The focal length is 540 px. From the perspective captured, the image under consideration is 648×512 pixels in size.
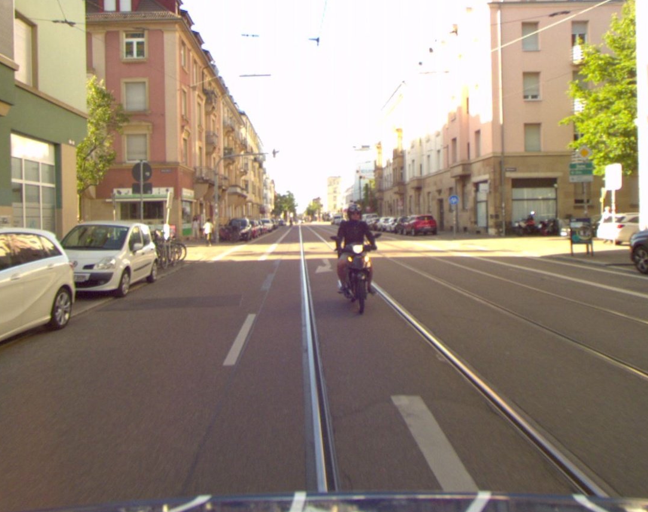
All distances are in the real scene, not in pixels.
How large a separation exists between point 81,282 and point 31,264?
10.2ft

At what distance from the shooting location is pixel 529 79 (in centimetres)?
3464

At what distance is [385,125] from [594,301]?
69.3 m

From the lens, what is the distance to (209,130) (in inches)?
1763

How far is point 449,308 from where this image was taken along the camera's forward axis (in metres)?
9.36

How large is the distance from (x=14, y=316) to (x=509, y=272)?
1151cm

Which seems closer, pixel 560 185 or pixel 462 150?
pixel 560 185

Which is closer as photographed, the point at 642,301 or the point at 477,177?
the point at 642,301

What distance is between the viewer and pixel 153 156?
1331 inches

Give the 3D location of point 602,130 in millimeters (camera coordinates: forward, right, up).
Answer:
(28327, 14318, 6529)

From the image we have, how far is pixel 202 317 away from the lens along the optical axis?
30.3 feet

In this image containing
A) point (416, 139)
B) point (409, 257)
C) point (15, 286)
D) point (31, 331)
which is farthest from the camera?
point (416, 139)

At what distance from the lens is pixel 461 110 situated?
39.0 meters

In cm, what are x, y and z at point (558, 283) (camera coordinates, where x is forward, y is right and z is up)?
(1205, 504, -55)

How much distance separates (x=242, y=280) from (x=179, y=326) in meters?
5.62

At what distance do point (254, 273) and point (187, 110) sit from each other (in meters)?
24.4

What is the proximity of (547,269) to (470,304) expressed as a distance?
640 centimetres

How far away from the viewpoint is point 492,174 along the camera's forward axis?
35328 millimetres

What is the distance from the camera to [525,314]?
870 centimetres

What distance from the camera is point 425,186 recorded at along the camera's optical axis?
2134 inches

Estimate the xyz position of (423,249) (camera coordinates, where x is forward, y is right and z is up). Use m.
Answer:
(23.61, 4.22, 0.35)

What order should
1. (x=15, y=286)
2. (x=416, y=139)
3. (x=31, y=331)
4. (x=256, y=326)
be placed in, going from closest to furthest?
1. (x=15, y=286)
2. (x=31, y=331)
3. (x=256, y=326)
4. (x=416, y=139)
